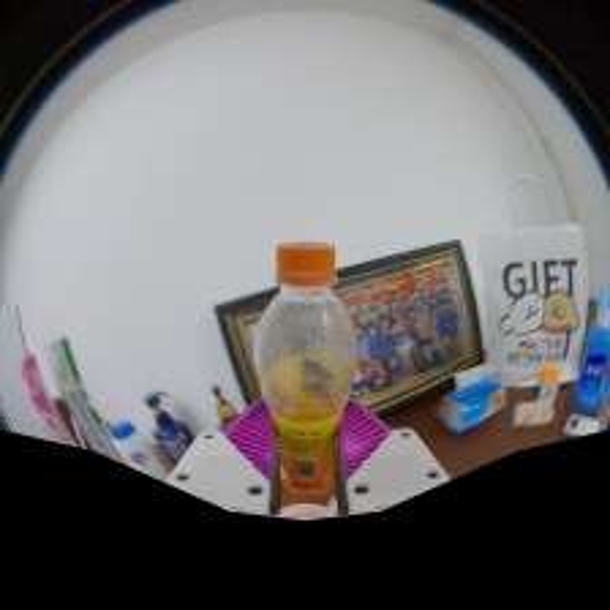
**Tell me how far into the scene the wooden table near column 450, row 445 sits, measured from the camera.**
32.2 centimetres.

**Tell me how far into the scene point column 477, row 309 sits, measured from the camera.**
50.8 centimetres.

**Tell me how far into the scene point column 153, row 319 sits, measured from the camera.**
50.6 centimetres.

**Tell me how far into the scene point column 170, row 200 sits, measured from the camera.**
48.4 centimetres.

